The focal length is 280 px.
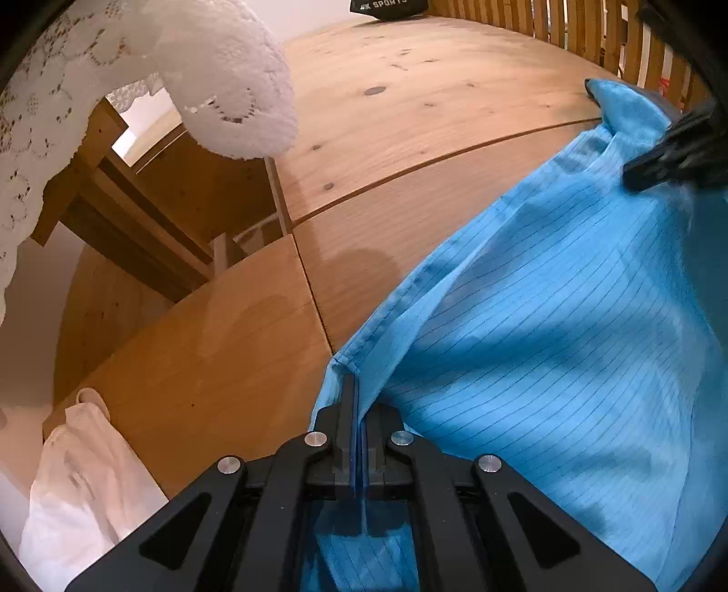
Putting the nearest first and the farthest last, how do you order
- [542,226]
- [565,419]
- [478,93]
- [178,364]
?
1. [565,419]
2. [542,226]
3. [178,364]
4. [478,93]

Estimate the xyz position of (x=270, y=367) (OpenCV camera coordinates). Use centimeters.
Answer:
(-5.4, 3.6, 15.6)

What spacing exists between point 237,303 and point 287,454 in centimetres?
13.2

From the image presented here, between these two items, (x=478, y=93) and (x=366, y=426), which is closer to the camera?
(x=366, y=426)

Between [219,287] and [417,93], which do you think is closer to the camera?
[219,287]

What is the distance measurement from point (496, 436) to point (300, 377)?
0.347ft

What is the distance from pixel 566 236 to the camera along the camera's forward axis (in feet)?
0.409

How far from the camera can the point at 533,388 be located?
10.2 centimetres

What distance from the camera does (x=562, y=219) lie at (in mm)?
128

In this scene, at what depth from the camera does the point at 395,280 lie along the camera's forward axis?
160 millimetres

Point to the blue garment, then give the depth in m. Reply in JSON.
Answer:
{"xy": [545, 341], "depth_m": 0.106}

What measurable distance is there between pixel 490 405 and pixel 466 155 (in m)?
0.188

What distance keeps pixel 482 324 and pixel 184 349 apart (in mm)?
193

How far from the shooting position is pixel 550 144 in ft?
0.576

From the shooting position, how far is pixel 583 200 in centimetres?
12.6

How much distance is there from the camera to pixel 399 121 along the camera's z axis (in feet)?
0.759

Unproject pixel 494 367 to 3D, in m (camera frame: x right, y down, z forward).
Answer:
(0.058, 0.026, 0.112)

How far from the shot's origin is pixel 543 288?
11.4 centimetres
